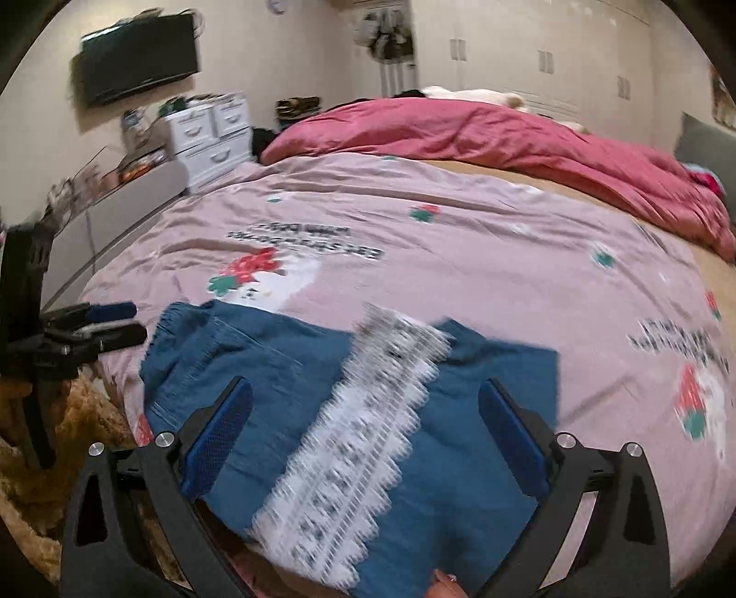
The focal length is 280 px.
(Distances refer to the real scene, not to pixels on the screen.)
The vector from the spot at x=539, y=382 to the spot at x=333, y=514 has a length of 17.1 centimetres.
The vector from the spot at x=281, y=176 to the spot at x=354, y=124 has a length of 37.3 centimetres.
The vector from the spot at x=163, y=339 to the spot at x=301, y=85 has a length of 277.6 centimetres.
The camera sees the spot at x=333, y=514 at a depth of 13.9 centimetres.
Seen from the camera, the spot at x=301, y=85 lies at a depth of 201.1 centimetres.
